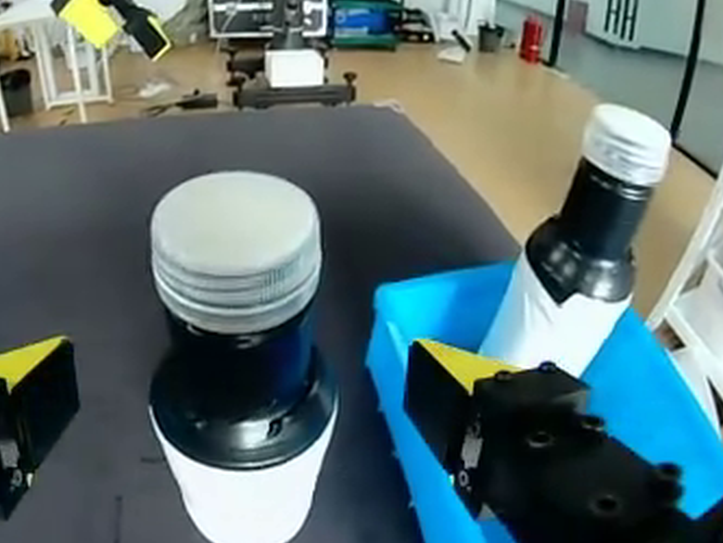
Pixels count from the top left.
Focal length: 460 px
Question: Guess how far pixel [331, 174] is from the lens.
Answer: 50 centimetres

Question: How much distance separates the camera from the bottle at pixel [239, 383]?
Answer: 11 centimetres

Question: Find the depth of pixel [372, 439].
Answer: 27 centimetres

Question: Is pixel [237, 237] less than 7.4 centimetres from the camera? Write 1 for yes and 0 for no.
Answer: 0

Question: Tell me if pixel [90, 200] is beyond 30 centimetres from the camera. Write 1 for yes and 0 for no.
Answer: 1

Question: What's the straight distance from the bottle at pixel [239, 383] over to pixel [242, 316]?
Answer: 3 centimetres

